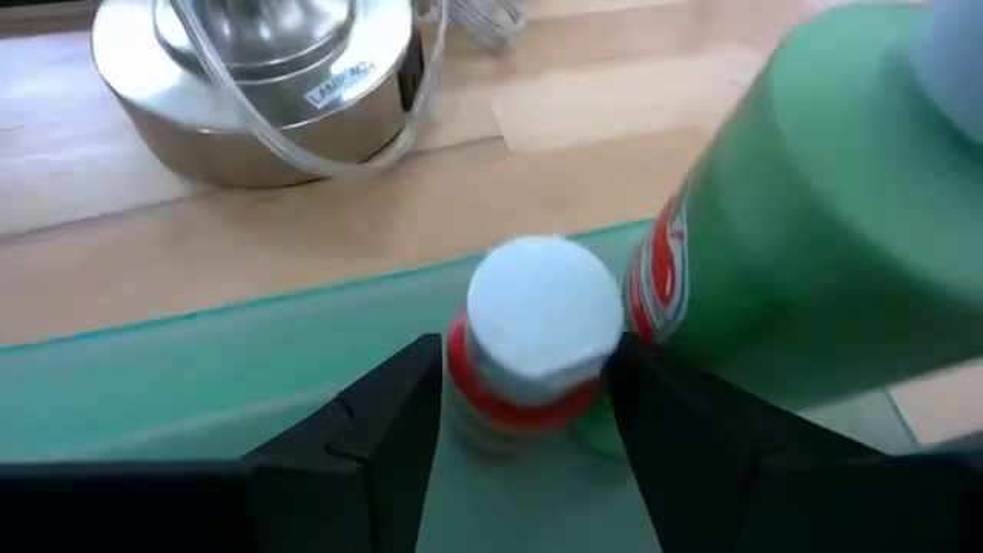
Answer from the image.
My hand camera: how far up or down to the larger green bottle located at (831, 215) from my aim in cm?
4.2 up
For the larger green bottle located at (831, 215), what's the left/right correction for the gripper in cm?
3.0 to the right
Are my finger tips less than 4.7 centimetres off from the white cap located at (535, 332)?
yes
